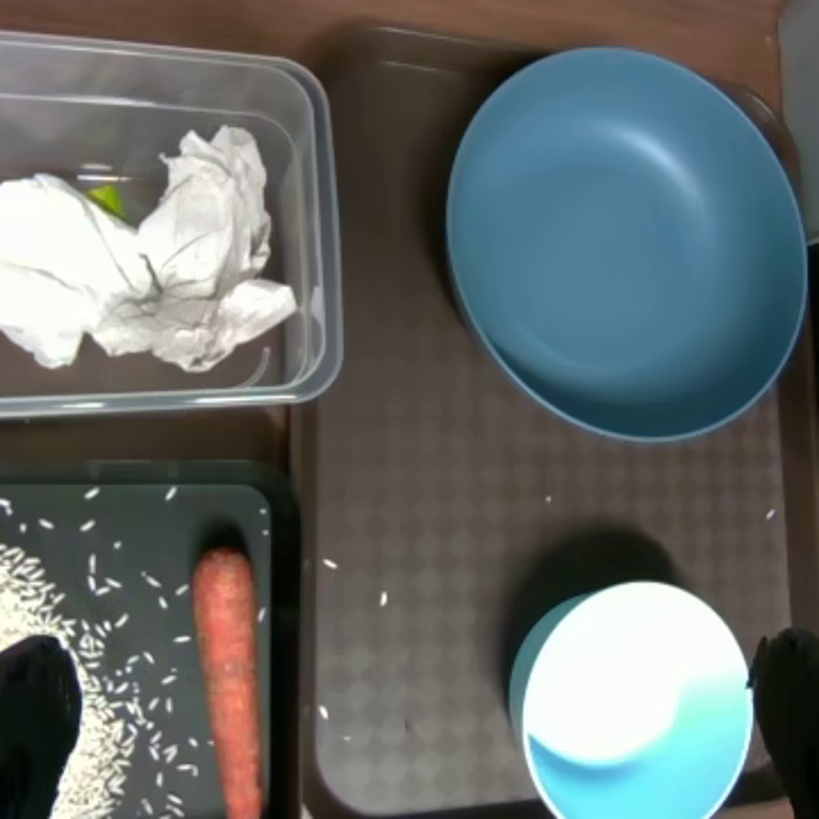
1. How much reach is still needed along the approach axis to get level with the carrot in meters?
around 0.179 m
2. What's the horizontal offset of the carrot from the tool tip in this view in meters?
left: 0.079 m
